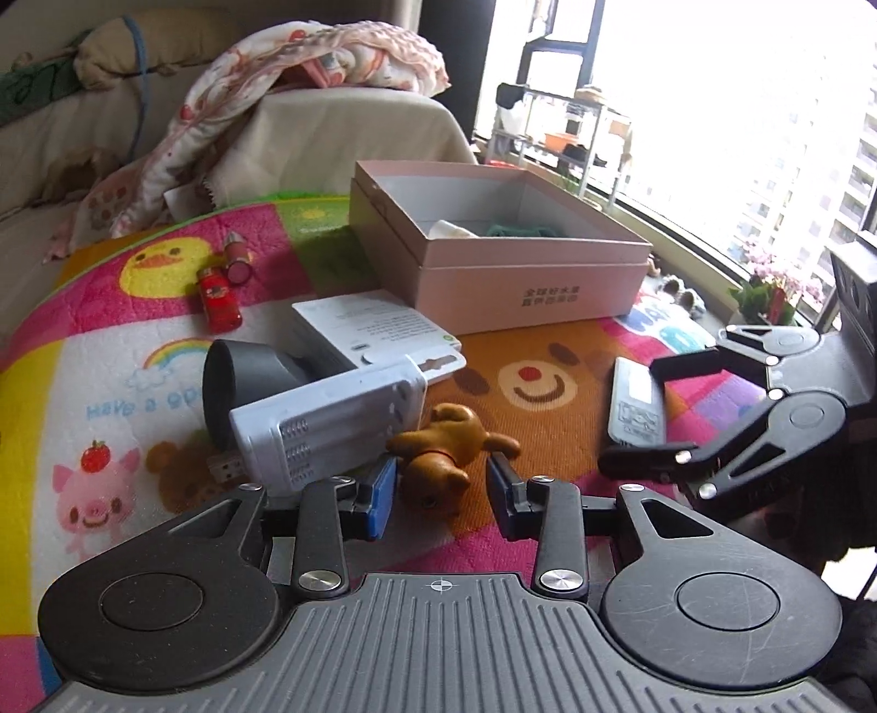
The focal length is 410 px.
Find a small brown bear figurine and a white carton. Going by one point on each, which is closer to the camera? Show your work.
Small brown bear figurine: pixel (443, 445), depth: about 15.0 cm
White carton: pixel (373, 329), depth: about 21.3 cm
Compare the depths: 15.0 < 21.3
Answer: small brown bear figurine
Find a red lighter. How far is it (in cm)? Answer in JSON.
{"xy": [220, 299], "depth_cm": 24.6}
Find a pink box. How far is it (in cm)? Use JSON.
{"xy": [525, 286], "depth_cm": 26.5}
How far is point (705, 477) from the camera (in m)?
0.15
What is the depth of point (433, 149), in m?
0.50
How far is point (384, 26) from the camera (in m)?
0.43
